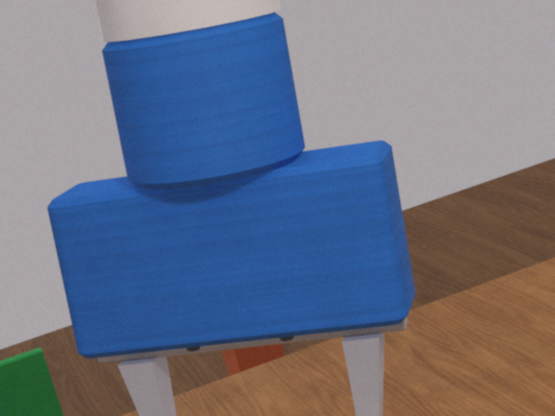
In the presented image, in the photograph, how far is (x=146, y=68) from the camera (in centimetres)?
44.1

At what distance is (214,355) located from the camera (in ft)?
13.098

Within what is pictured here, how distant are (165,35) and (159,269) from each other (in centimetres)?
8.3

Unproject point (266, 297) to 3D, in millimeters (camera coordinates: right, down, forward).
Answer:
(-4, 31, 464)

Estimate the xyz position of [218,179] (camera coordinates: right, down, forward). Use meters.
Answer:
(-0.020, -0.009, 0.446)

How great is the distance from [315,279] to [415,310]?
0.790m

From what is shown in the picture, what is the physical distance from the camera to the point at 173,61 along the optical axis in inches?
17.21

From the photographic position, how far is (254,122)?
445 millimetres

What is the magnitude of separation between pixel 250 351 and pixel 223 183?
239.0 cm

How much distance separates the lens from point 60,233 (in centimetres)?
47.3

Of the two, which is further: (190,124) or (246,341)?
(246,341)

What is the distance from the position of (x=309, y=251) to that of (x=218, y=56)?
0.073 meters

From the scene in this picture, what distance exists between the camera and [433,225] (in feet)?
15.427

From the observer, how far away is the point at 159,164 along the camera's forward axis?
1.470 feet

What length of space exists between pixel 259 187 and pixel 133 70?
0.057 meters

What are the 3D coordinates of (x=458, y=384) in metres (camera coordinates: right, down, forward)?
(0.140, 0.136, 1.049)

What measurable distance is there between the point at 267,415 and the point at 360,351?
0.631 m

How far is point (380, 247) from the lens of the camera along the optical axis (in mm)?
452

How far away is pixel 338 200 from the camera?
45.1cm
